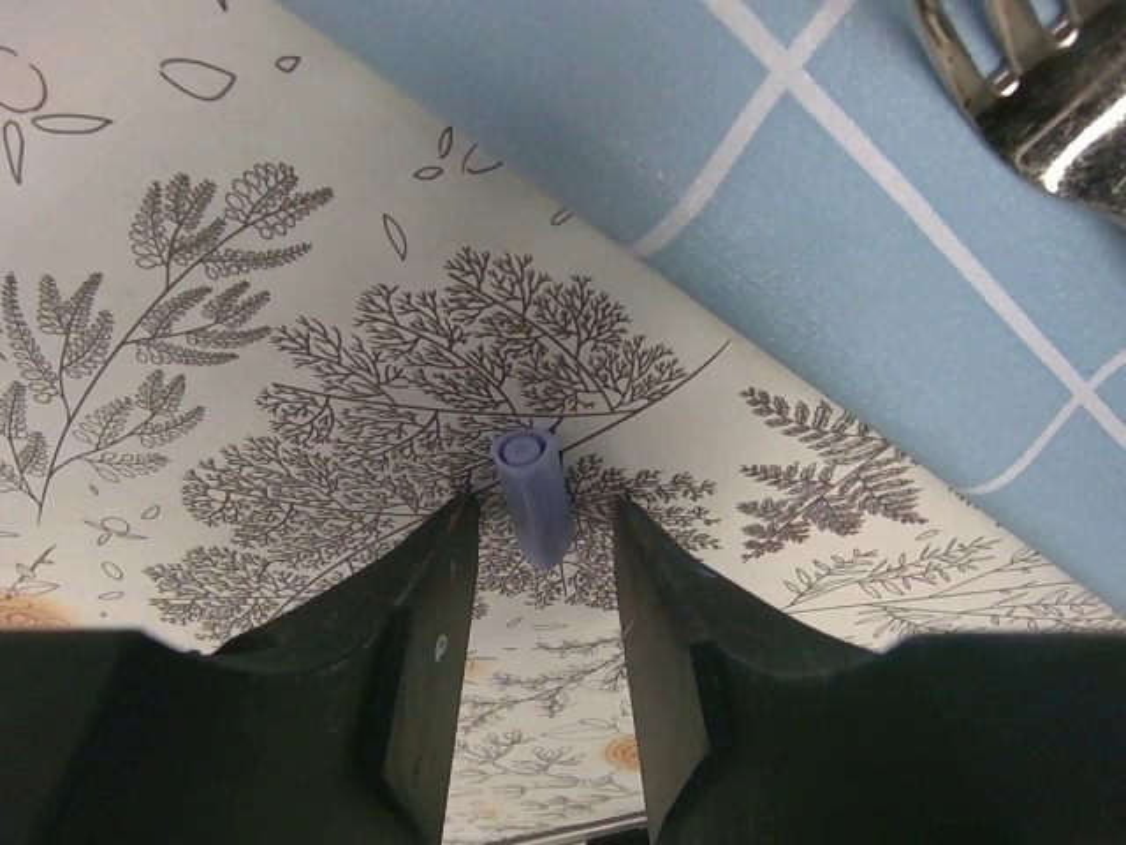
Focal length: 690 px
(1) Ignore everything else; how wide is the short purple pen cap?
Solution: 12 millimetres
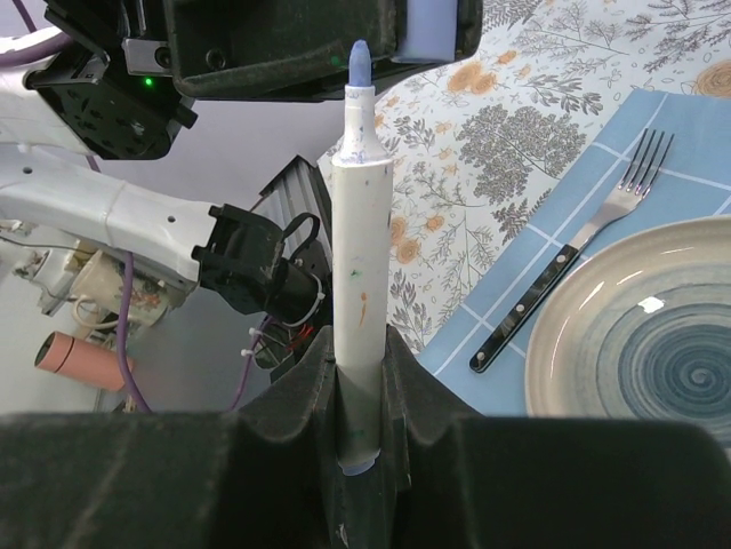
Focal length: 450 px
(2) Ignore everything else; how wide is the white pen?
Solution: 12 millimetres
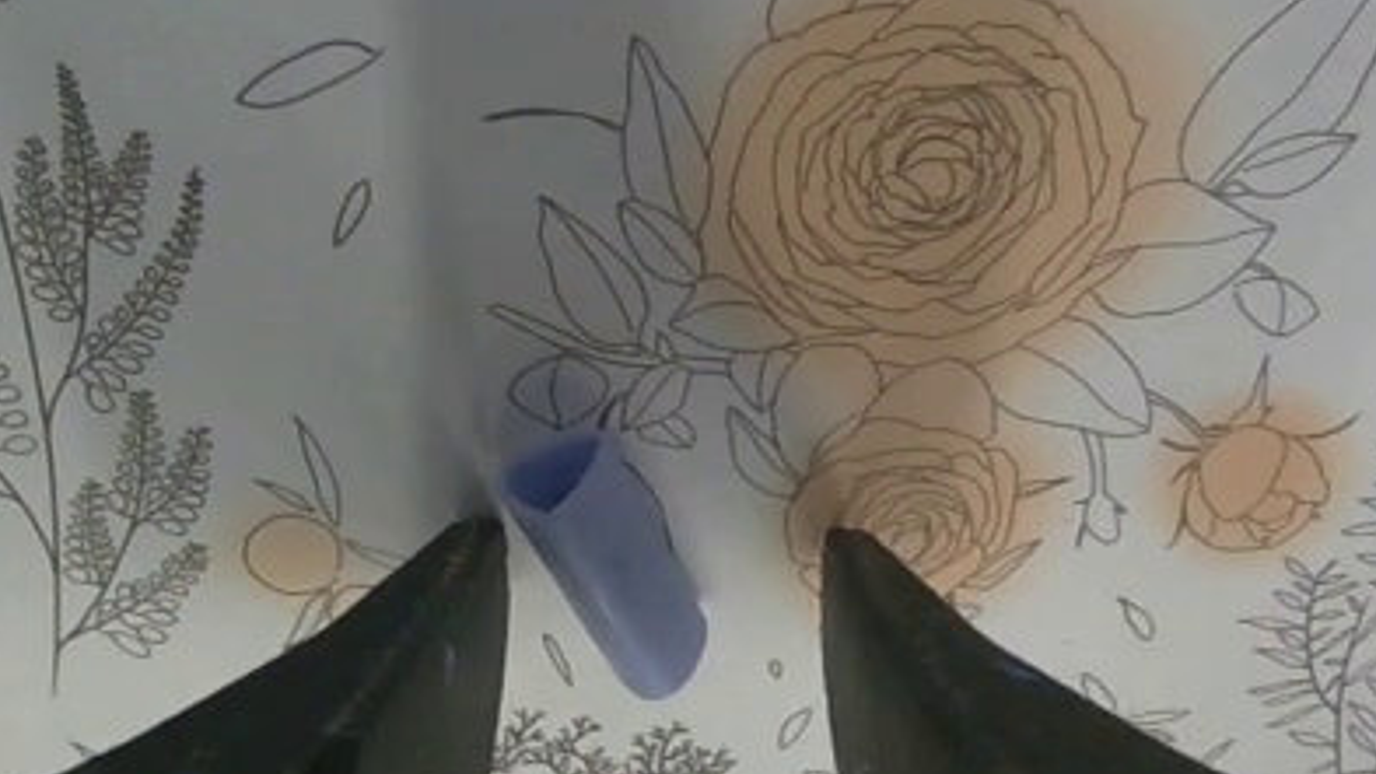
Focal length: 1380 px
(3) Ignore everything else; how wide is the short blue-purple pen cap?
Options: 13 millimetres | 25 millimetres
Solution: 13 millimetres
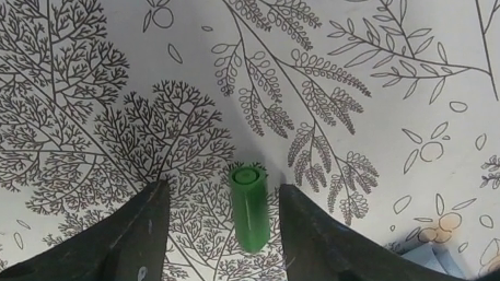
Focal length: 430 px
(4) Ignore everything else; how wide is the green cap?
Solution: 13 millimetres
